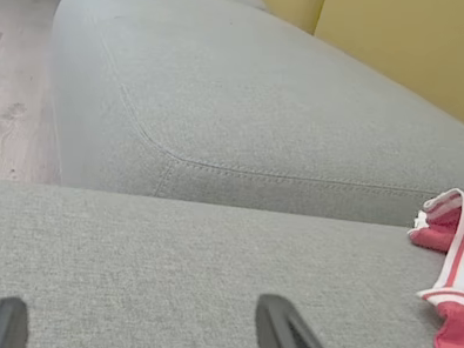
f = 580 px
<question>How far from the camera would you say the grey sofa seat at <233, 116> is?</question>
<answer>approx. 629 mm</answer>
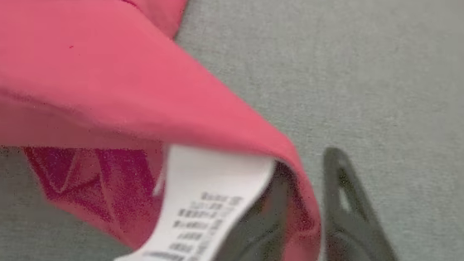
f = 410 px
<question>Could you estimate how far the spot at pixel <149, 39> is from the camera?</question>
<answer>approx. 186 mm</answer>
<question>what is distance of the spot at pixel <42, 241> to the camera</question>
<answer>approx. 171 mm</answer>
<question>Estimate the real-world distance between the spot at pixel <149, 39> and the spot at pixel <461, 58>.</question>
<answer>approx. 266 mm</answer>
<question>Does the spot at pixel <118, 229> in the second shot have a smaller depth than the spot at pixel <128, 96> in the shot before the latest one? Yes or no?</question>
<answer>yes</answer>
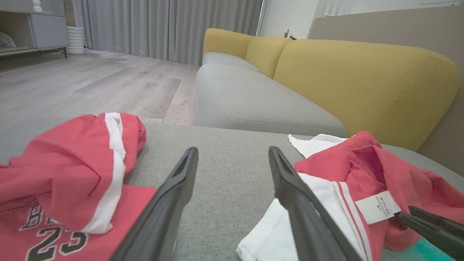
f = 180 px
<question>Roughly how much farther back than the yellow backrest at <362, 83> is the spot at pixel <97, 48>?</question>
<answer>approx. 2307 mm</answer>
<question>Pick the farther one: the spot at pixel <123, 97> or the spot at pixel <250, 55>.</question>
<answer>the spot at pixel <250, 55></answer>
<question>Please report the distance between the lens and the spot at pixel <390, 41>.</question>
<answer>approx. 912 mm</answer>
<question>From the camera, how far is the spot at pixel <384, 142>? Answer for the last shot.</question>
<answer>approx. 676 mm</answer>
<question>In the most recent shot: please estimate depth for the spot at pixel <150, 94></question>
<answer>approx. 1548 mm</answer>
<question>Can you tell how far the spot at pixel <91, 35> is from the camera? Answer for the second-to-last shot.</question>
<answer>approx. 189 mm</answer>
